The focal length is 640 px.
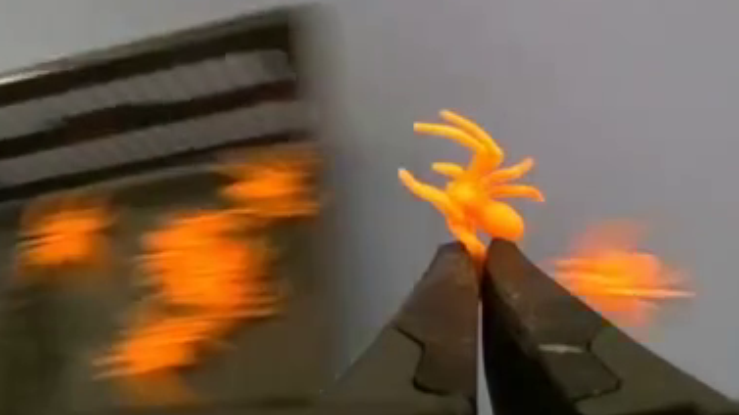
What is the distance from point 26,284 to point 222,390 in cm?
8.4

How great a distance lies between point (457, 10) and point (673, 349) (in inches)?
5.20

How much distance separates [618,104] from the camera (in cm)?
19.6

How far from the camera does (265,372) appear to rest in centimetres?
19.2

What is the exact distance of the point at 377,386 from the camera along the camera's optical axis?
0.204 feet

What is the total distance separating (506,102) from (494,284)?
130 millimetres

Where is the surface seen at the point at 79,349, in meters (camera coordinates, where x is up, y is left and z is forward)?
(-0.045, 0.092, 0.212)

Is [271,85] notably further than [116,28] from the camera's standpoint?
No

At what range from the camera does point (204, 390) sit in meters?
0.195

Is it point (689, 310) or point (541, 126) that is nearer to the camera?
point (689, 310)

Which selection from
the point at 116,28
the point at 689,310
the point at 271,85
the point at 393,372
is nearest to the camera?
the point at 393,372

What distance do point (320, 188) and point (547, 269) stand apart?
0.251ft

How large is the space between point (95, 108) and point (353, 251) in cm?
9.1

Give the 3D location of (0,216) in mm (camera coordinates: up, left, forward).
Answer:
(-3, 131, 235)

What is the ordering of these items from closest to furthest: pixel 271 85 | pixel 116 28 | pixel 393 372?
pixel 393 372 < pixel 271 85 < pixel 116 28

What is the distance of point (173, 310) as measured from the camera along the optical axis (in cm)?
20.4

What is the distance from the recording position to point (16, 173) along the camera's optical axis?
0.738 feet

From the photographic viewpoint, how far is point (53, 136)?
209mm

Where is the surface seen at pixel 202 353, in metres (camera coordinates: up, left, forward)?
(-0.044, 0.050, 0.198)

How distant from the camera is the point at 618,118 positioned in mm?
195

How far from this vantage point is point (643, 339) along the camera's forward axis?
0.172 metres

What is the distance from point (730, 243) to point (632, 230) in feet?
0.088

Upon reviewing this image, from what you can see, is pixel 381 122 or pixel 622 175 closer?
pixel 622 175
